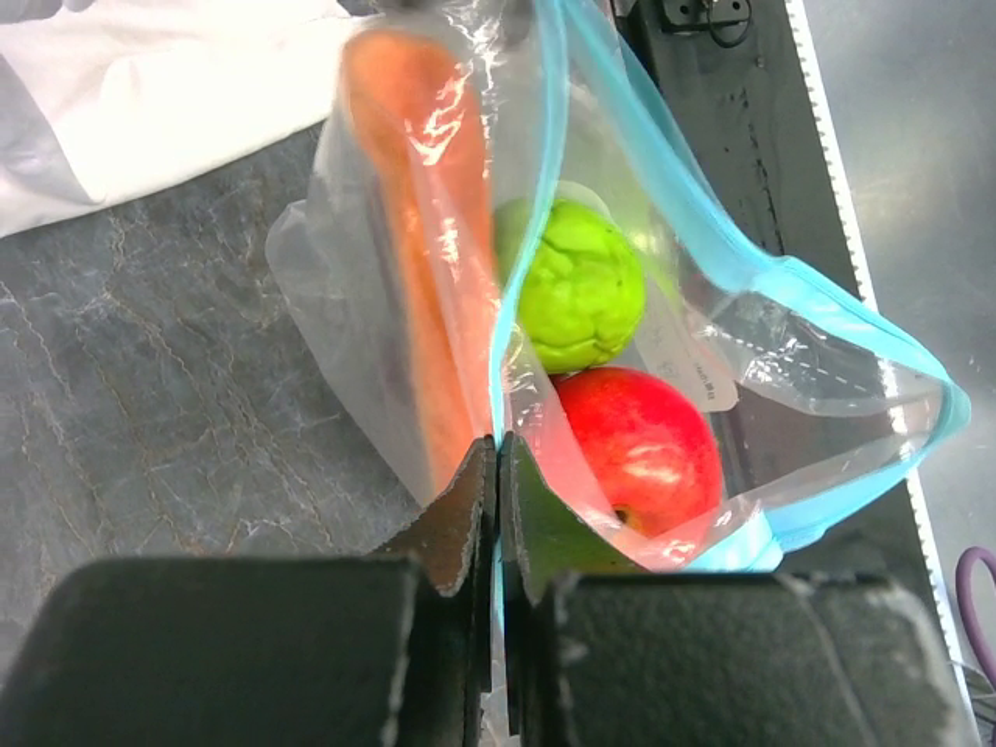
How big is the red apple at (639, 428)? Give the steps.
Real size ≈ 5.6 cm
Endpoints: (611, 368), (683, 521)
Size in pixels = √((683 − 611)² + (521 − 368)²) = 169 px
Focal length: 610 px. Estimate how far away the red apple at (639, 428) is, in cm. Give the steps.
Distance = focal length × real size / size in pixels = 610 × 5.6 / 169 = 20.2 cm
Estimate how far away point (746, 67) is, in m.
0.41
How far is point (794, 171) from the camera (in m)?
0.42
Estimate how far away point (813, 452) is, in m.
0.40
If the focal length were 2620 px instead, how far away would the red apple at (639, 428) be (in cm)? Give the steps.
Distance = focal length × real size / size in pixels = 2620 × 5.6 / 169 = 86.8 cm
